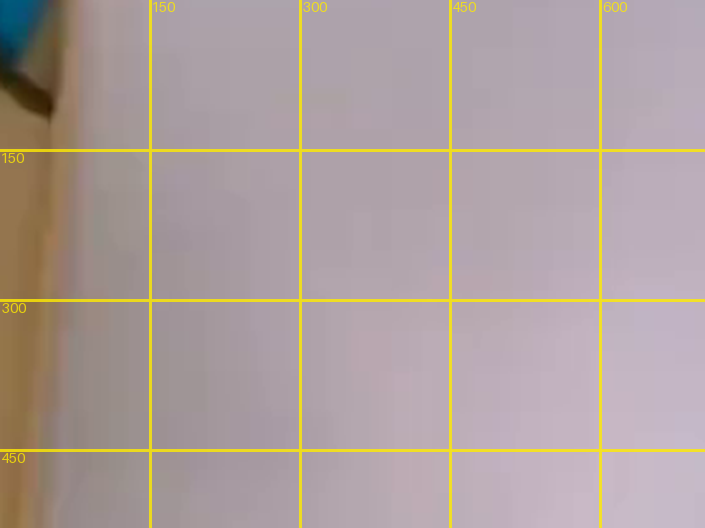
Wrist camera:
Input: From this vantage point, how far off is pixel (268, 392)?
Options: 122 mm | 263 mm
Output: 263 mm
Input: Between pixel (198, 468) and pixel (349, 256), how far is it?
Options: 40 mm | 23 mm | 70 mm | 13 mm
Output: 70 mm
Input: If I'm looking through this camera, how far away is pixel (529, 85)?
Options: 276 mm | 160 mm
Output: 276 mm
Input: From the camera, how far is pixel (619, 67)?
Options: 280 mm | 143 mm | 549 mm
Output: 280 mm
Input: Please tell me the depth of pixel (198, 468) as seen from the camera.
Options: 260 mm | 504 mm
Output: 260 mm
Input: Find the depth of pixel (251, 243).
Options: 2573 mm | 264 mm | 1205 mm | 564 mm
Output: 264 mm
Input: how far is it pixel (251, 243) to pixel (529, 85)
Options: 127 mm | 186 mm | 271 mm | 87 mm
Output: 87 mm
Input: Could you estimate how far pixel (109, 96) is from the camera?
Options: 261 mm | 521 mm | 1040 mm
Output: 261 mm
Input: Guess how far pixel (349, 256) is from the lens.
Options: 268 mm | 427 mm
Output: 268 mm
